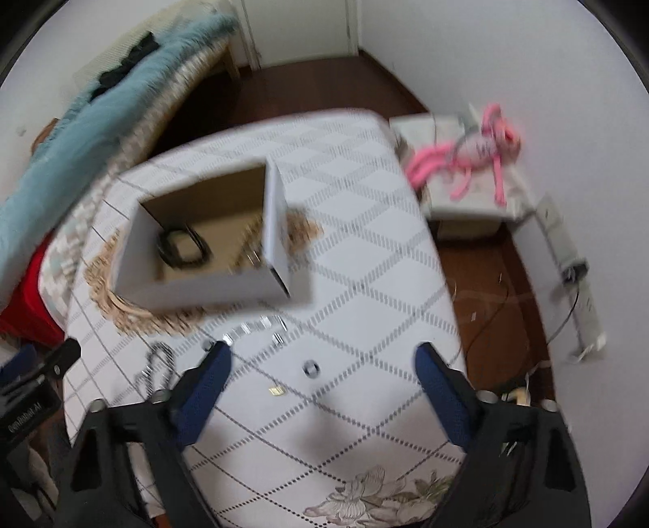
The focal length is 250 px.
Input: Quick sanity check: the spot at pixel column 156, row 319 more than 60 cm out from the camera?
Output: no
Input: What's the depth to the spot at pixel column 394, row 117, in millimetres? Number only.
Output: 1017
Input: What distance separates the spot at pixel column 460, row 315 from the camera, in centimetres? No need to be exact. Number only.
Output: 62
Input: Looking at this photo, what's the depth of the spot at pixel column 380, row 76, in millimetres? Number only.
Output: 1250
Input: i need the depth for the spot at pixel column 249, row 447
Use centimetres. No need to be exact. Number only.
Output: 18
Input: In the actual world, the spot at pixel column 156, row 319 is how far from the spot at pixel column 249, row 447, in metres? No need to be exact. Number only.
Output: 0.17
